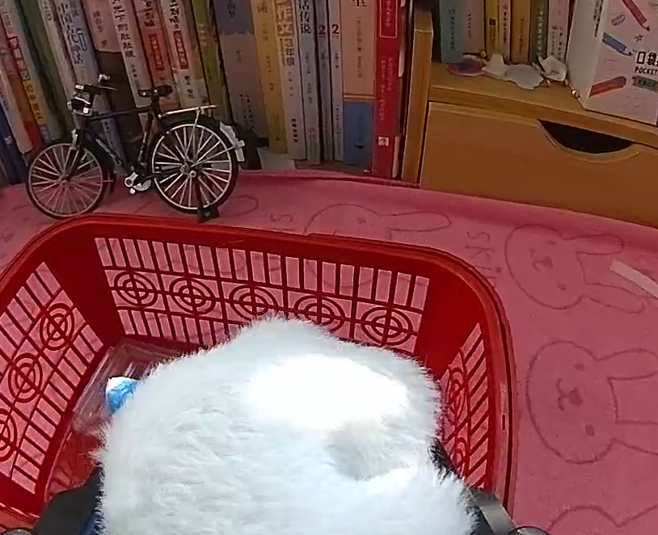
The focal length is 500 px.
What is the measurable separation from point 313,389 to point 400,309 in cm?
13.5

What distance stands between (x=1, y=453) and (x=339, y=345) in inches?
7.10

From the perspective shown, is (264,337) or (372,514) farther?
(264,337)

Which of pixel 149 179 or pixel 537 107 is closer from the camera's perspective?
pixel 537 107

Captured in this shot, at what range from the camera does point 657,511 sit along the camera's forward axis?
7.83 inches

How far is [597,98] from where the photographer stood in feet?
0.934

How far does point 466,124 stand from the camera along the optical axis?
30.7 cm

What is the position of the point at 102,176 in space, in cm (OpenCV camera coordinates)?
(-16.9, -7.2, 34.5)

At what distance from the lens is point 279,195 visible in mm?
359

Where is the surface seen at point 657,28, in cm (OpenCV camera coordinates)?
(21.1, -15.5, 23.8)

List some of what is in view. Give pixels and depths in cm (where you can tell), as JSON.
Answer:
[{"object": "red basket", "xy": [18, 336]}, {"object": "clear plastic box", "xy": [124, 377]}, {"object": "white fluffy plush toy", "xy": [285, 514], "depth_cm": 7.0}]

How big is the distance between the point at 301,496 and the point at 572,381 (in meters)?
0.234

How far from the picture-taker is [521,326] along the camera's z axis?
0.281 m

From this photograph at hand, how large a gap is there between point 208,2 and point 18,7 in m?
0.145

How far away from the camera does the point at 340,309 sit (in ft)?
0.753

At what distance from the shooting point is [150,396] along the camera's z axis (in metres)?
0.093

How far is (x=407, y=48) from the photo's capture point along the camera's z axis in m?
0.289

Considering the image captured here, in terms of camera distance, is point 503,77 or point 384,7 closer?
point 384,7
